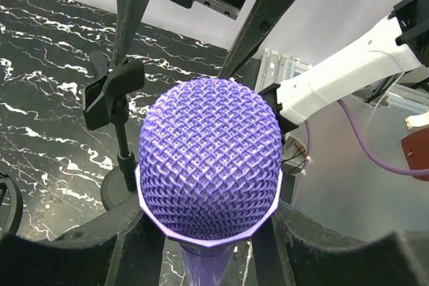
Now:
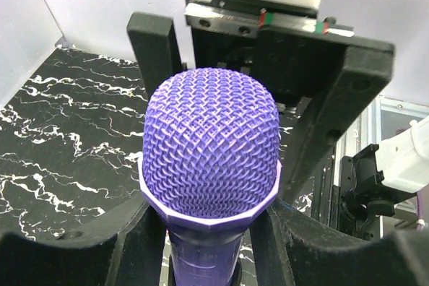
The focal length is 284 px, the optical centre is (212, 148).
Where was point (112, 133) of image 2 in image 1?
[46, 63]
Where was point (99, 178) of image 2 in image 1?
[29, 102]
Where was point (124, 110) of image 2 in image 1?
[60, 44]
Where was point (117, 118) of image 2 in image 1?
[52, 51]
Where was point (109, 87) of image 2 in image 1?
[46, 21]
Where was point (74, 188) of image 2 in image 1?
[1, 109]
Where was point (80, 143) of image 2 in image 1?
[11, 69]
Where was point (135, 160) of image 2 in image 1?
[68, 90]
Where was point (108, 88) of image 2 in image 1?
[45, 22]
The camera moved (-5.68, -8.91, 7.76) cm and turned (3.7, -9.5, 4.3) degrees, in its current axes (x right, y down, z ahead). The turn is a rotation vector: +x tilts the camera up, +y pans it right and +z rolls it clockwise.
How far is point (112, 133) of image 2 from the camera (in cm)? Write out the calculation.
Same point in image 1: (46, 63)
Lens distortion: small
Without the rotation = (46, 63) rotated by (-3.7, 9.5, -4.3) degrees = (101, 98)
Shift in y = 98 - 133 = -35 px
Pixels from centre = 98 - 148 = -50 px
Depth = (focal length * move down - pixels from centre * move ahead) / shift = (284 * (-8.91) - (-50) * 7.76) / (-35) = (-2530.44 - (-388)) / (-35) = -2142.44 / (-35) = 61.2 cm
